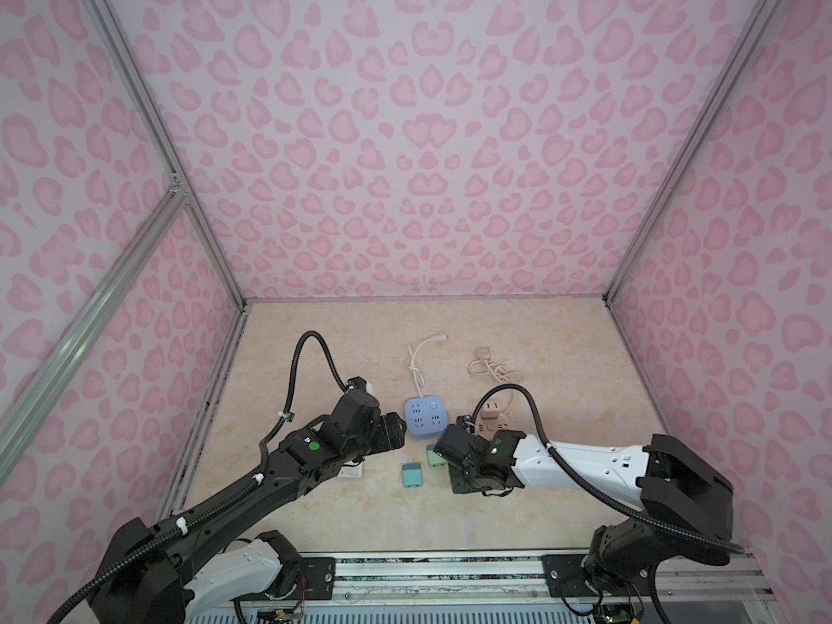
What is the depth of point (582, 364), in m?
1.075
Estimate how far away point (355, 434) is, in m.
0.629
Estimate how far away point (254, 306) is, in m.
1.232
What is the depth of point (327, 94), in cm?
83.0
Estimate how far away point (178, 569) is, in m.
0.409
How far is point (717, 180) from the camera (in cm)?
85.1
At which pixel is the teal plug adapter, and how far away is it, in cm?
(413, 474), 86.2 cm
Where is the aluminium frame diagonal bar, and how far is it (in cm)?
(10, 427), 53.2 cm
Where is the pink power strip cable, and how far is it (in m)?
(480, 359), 1.056 m
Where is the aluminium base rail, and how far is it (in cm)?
(459, 583), 75.1 cm
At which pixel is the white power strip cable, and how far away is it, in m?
(439, 337), 1.112 m
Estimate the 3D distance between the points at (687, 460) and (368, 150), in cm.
84.8
